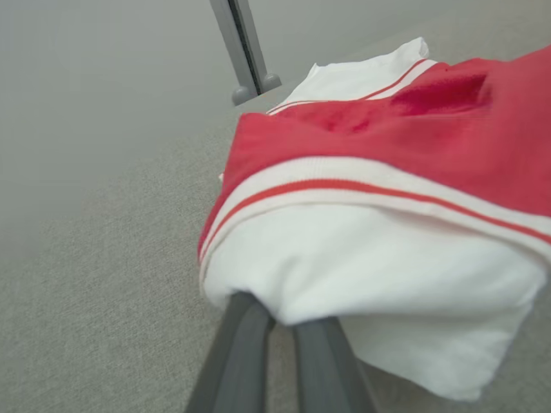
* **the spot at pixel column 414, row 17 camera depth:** 71 centimeters.
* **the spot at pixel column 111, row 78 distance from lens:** 55 centimeters.
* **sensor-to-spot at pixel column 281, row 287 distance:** 8 centimeters.
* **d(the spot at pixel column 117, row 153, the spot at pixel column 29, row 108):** 15 centimeters.
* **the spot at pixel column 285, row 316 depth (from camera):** 7 centimeters.
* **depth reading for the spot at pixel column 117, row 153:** 63 centimeters.
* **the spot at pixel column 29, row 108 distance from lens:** 53 centimeters.
